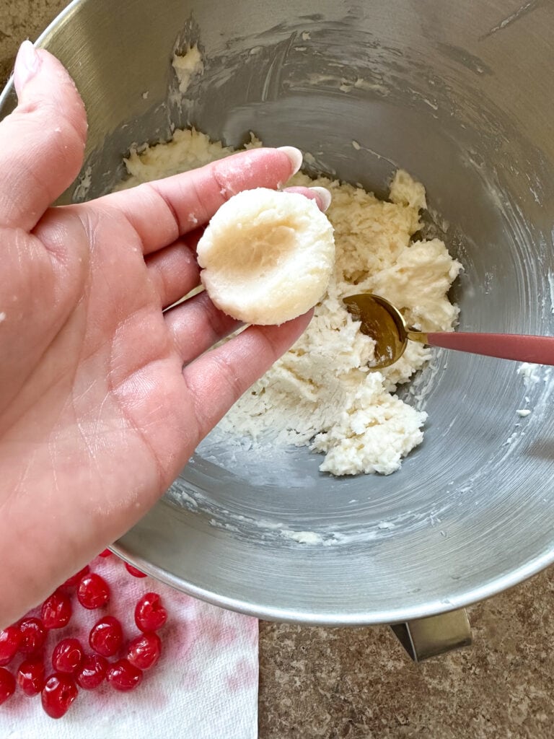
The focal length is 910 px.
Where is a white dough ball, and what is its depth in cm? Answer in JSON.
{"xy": [267, 255], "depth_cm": 27.8}
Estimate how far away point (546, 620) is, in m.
0.313
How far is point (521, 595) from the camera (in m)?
0.315
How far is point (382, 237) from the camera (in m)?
0.325
